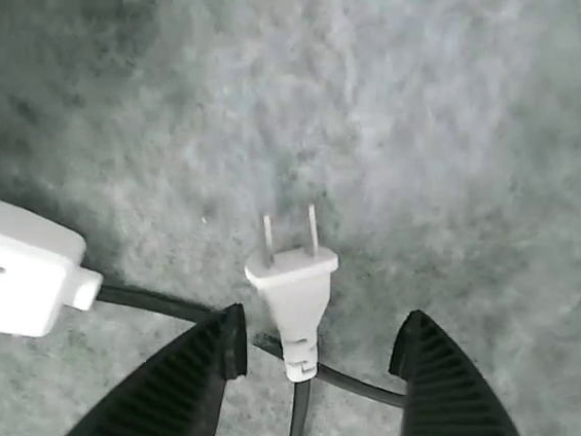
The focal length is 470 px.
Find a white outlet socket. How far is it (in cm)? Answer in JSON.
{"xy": [5, 276], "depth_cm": 12.1}
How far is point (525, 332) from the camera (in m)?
0.152
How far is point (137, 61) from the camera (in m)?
0.122
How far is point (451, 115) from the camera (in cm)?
12.6
